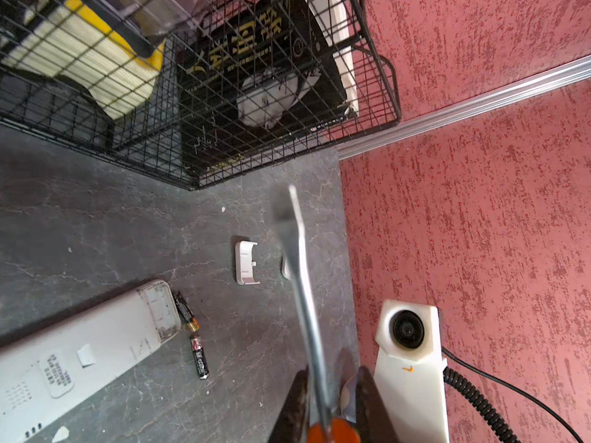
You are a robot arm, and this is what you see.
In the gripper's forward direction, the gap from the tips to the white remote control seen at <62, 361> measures 7.1 cm.
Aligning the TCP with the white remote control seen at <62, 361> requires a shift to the left.
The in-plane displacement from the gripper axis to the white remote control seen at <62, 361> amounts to 18.2 cm left and 7.5 cm down.
